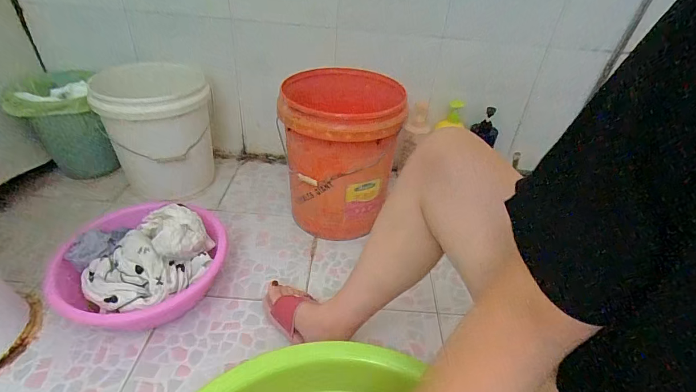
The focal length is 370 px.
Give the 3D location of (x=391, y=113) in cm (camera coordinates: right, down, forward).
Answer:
(9.6, -17.9, 80.3)

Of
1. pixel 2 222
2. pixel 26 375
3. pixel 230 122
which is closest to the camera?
pixel 26 375

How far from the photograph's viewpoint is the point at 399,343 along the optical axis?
2.478 ft

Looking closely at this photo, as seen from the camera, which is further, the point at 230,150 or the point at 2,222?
the point at 230,150

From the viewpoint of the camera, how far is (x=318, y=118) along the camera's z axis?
0.741 metres

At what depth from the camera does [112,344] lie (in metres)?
0.696

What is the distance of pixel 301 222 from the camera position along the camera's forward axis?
97.5 cm

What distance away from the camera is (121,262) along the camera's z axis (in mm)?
712

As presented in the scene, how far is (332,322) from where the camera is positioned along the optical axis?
0.646 metres

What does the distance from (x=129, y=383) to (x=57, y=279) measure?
230mm

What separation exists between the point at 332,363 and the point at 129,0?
0.910 metres

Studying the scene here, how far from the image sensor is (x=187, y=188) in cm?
103.7

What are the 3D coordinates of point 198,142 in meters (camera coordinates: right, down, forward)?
(-0.392, -0.141, 0.969)

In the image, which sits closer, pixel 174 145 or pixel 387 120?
pixel 387 120

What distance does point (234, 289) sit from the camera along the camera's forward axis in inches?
32.48

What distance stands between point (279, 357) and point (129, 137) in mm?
655

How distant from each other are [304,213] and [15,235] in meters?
0.662

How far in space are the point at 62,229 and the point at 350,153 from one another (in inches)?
29.59

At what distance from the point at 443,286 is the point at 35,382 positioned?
80.2cm

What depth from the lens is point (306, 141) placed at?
0.781 metres

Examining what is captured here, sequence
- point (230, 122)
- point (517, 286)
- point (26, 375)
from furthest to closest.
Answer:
point (230, 122) → point (26, 375) → point (517, 286)

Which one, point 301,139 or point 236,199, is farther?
point 236,199

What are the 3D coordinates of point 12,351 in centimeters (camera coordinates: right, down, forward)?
(-60.7, 28.1, 66.9)
